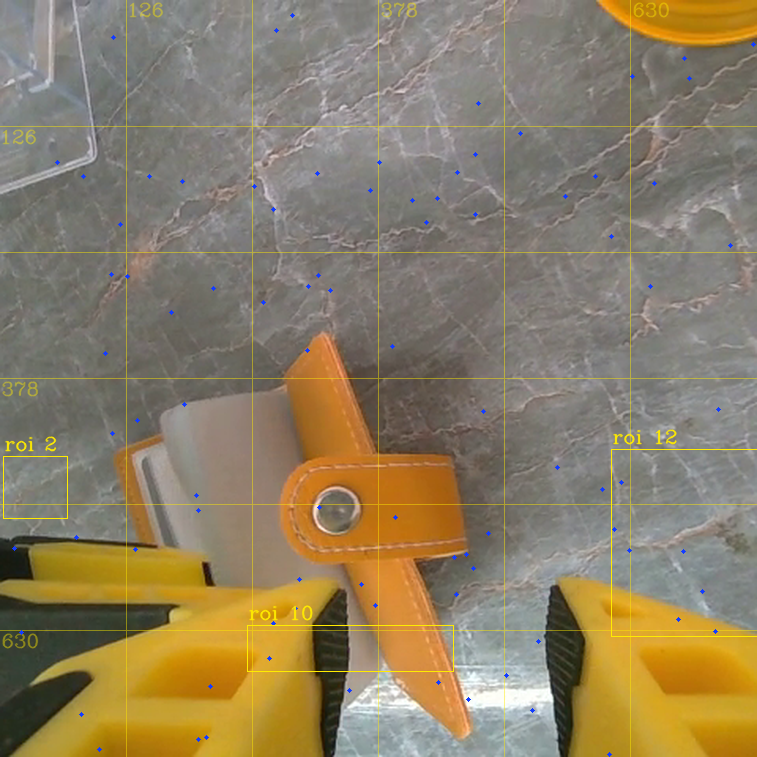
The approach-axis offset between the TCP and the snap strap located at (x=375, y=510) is 4.5 cm.
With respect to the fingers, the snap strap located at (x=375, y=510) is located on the left.
